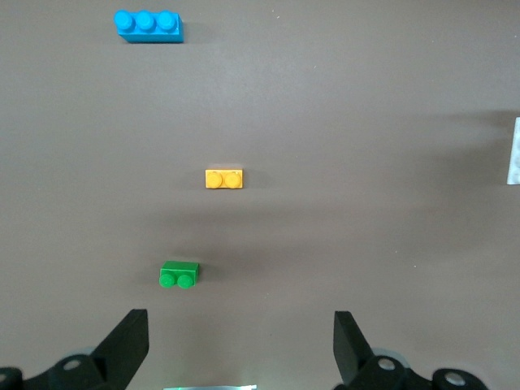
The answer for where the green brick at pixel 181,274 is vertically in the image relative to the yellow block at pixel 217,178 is down.
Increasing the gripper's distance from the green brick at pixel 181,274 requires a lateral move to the right.
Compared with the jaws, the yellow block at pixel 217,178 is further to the left in the image.
